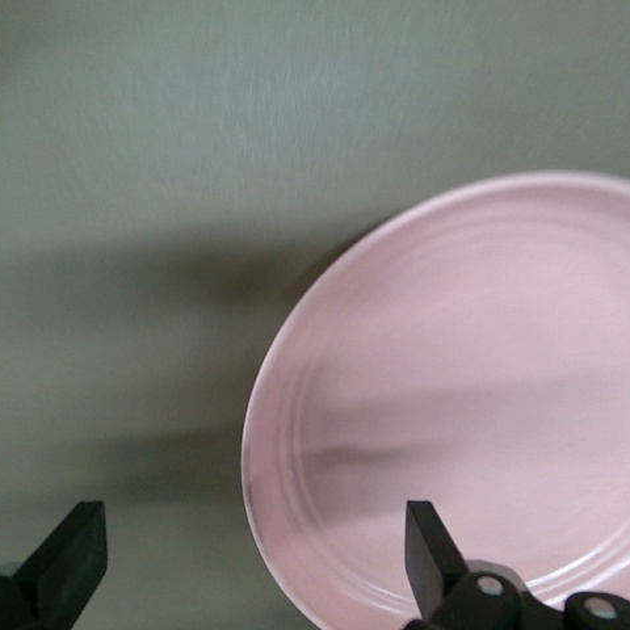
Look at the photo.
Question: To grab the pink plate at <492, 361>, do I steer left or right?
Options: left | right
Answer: right

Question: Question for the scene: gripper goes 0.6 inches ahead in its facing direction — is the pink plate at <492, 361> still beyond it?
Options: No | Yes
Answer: Yes

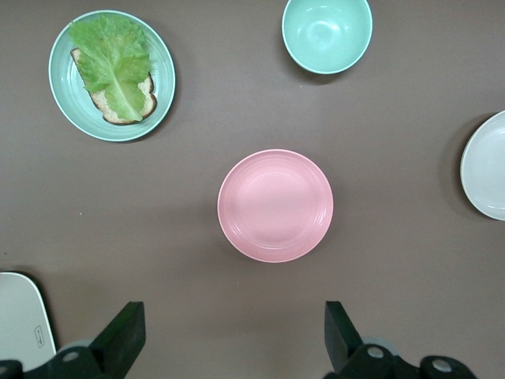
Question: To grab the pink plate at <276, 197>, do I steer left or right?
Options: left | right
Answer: right

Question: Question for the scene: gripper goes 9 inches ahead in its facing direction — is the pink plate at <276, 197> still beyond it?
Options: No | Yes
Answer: Yes

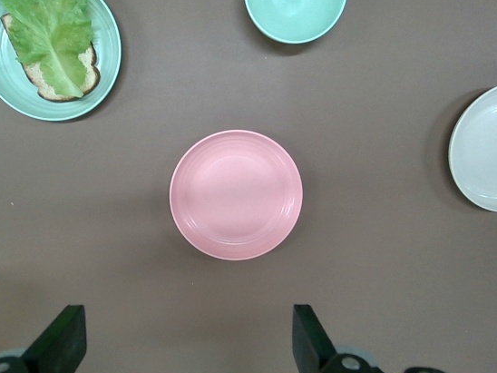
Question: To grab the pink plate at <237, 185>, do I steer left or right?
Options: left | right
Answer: right

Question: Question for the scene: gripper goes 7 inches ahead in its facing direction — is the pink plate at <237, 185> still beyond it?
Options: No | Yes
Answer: Yes

